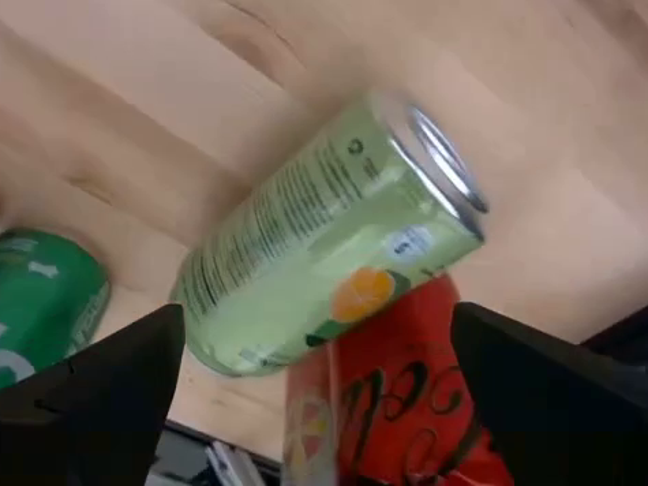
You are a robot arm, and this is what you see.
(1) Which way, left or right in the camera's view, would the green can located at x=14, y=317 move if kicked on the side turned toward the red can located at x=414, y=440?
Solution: left
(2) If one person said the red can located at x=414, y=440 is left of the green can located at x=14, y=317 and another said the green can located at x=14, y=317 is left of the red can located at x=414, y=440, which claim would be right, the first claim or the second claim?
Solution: the second claim
